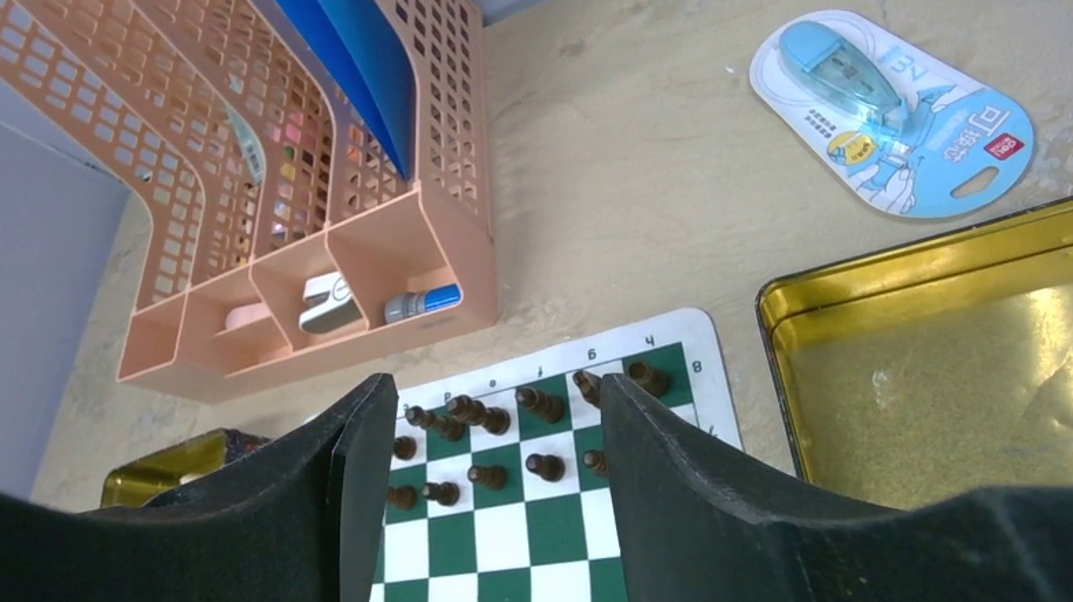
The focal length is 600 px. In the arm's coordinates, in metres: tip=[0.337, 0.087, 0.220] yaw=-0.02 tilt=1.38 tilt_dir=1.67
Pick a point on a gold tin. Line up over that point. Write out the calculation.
Gold tin: at (918, 333)
Spot straight below the gripper: (715, 498)
Offset right in the picture ~ 0.106 m
Offset up in the picture ~ 0.065 m
Picture right, in the arm's axes = (cos(yaw), sin(yaw)) = (cos(-0.02), sin(-0.02)) = (1.000, -0.020)
Picture up, in the arm's axes = (-sin(yaw), cos(yaw)) = (0.020, 1.000)
Move = offset right * picture right + offset up * picture up = 0.106 * (1.000, -0.020) + 0.065 * (0.020, 1.000) = (0.107, 0.063) m
Goal = tip + move = (0.337, 0.087) + (0.107, 0.063) = (0.444, 0.150) m
Length of the move = sqrt(0.107**2 + 0.063**2) = 0.124 m
Already lined up (within 0.02 m)? 0.124 >= 0.02, so no
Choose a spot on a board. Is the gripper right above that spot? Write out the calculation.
Board: at (498, 564)
Spot straight below the gripper: (715, 498)
Offset right in the picture ~ -0.131 m
Offset up in the picture ~ -0.027 m
Picture right, in the arm's axes = (cos(yaw), sin(yaw)) = (cos(-0.02), sin(-0.02)) = (1.000, -0.020)
Picture up, in the arm's axes = (-sin(yaw), cos(yaw)) = (0.020, 1.000)
Move = offset right * picture right + offset up * picture up = -0.131 * (1.000, -0.020) + (-0.027) * (0.020, 1.000) = (-0.132, -0.024) m
Goal = tip + move = (0.337, 0.087) + (-0.132, -0.024) = (0.205, 0.063) m
Length of the move = sqrt((-0.132)**2 + (-0.024)**2) = 0.134 m
Lined up (within 0.02 m)? 0.134 >= 0.02, so no
